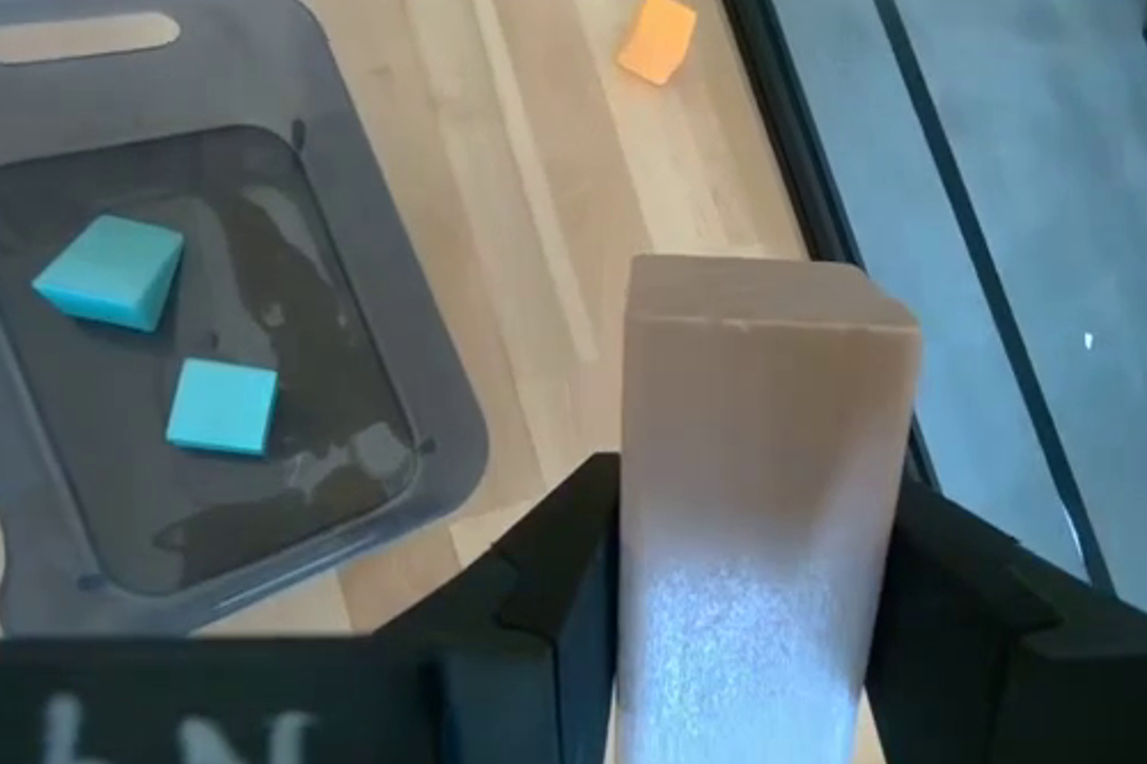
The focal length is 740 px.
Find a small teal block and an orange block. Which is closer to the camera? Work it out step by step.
Small teal block: at (104, 281), depth ≈ 25.8 cm
Orange block: at (654, 49), depth ≈ 39.7 cm
Comparison: 25.8 < 39.7
Closer to the camera: small teal block
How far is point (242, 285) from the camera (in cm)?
30.7
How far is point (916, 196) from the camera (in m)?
1.756
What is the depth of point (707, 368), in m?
0.073
